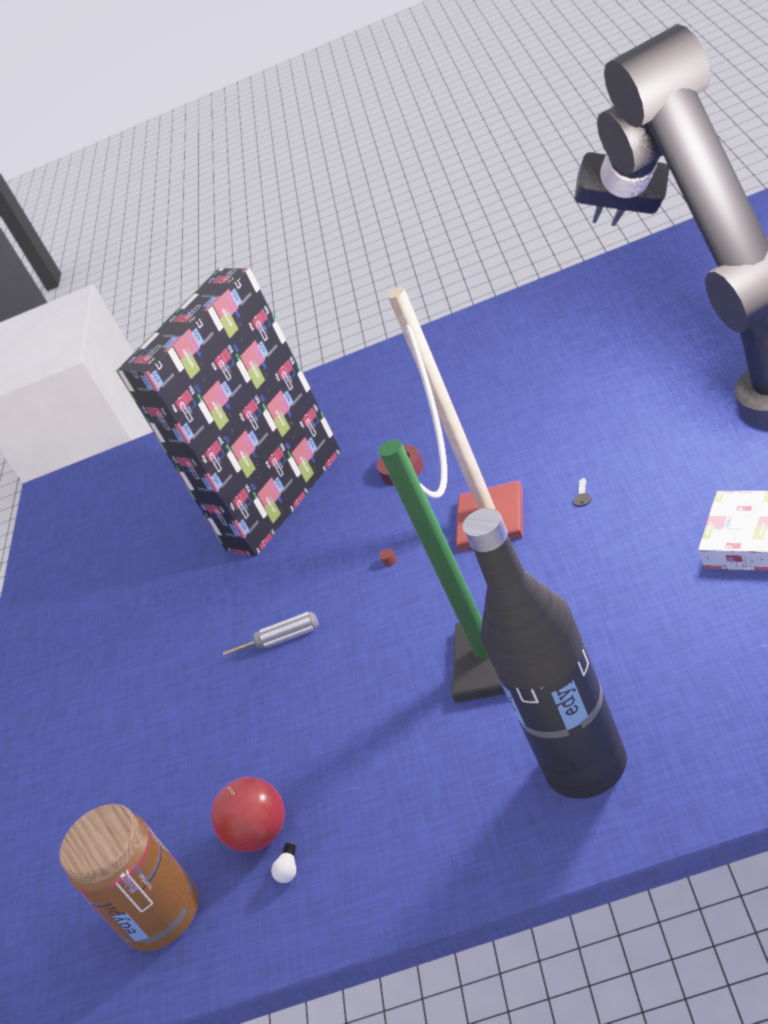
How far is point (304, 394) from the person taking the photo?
1558mm

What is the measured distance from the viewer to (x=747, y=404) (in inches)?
53.19

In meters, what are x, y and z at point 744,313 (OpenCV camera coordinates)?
(0.362, -0.199, 1.255)

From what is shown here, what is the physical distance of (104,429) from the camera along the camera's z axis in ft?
7.345

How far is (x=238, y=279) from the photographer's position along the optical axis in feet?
4.744

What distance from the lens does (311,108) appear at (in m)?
4.715

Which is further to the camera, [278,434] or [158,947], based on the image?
[278,434]

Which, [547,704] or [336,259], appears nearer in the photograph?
[547,704]

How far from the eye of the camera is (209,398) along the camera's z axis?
1.432 m

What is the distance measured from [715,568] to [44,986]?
2.462 feet

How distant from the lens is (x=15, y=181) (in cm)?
536.9

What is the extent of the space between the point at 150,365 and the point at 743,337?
63.5 centimetres

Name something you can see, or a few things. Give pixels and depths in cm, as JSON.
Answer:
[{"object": "box", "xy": [232, 409], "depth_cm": 146.3}, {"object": "bottle", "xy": [544, 668], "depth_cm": 98.8}]

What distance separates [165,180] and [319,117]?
0.628 metres

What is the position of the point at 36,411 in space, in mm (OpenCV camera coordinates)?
(-612, -177, 2201)

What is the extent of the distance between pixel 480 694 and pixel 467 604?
93 millimetres

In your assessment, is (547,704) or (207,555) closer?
(547,704)

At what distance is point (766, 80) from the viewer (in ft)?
11.633
